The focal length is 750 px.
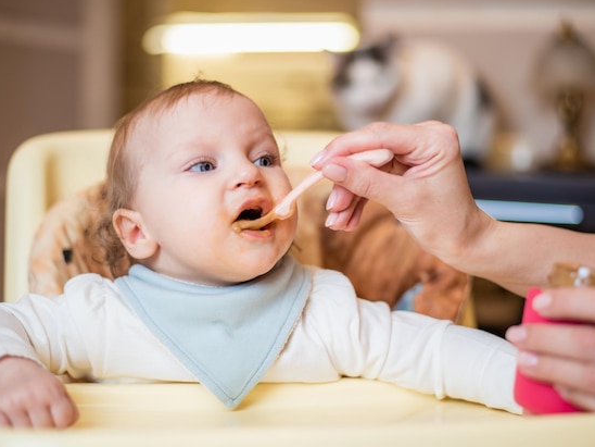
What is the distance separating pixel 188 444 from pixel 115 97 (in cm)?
325

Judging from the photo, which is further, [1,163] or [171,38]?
[171,38]

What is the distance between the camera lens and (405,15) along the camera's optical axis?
3.11 metres

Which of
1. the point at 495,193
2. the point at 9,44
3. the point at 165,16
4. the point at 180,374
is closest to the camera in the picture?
the point at 180,374

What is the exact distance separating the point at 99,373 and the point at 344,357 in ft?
0.96

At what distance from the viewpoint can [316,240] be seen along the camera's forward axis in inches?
47.3

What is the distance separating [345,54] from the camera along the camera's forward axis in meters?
2.78

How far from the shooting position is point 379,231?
1231mm

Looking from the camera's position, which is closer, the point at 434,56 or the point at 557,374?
the point at 557,374

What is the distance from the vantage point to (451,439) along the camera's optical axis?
1.81ft

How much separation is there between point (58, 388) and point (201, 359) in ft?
0.58

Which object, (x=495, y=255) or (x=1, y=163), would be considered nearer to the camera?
(x=495, y=255)

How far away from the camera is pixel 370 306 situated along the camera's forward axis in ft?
3.09

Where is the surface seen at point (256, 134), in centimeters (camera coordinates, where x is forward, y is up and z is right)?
(93, 11, -5)

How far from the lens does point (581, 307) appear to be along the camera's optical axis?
598mm

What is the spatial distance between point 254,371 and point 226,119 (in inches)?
12.0

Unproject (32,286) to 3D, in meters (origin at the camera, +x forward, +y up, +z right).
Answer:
(1.09, -0.09, -0.38)

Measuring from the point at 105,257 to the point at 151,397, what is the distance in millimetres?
352

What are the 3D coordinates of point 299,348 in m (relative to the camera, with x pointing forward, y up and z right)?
(0.88, -0.15, 0.00)

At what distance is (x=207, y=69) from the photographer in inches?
150

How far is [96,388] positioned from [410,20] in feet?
8.50

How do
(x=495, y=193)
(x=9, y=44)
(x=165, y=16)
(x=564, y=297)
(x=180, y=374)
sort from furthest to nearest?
(x=165, y=16), (x=9, y=44), (x=495, y=193), (x=180, y=374), (x=564, y=297)

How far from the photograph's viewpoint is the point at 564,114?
2.95 meters
